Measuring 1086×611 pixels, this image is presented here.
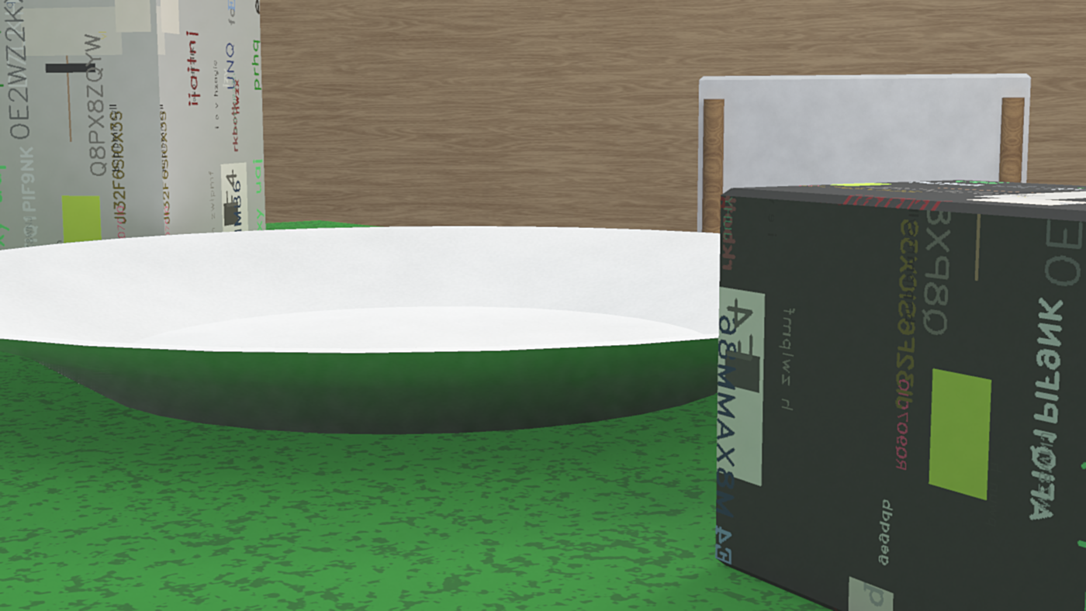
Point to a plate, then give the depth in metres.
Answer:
(375, 312), 0.333 metres

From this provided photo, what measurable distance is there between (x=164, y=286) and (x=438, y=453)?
5.47 inches

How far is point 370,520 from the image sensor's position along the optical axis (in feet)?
0.575

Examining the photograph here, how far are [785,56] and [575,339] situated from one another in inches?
137.76

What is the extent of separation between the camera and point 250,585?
15.1 cm

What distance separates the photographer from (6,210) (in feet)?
1.212

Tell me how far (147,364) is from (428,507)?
0.046 meters

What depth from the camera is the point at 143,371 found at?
204mm

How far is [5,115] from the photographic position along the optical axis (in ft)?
1.201

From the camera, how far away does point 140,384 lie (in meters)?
0.218

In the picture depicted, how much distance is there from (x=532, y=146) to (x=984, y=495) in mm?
3760

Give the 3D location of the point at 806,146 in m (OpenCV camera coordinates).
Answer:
(0.347, -0.210, 1.875)

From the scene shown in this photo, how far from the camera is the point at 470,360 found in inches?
7.34

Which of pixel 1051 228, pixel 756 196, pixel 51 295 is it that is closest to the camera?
pixel 1051 228

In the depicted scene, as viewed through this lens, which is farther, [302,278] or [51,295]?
[302,278]

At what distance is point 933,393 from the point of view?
0.128 metres

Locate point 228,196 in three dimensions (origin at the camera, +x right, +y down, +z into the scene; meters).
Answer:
(-0.087, -0.030, 0.396)

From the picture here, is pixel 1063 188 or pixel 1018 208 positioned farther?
pixel 1063 188
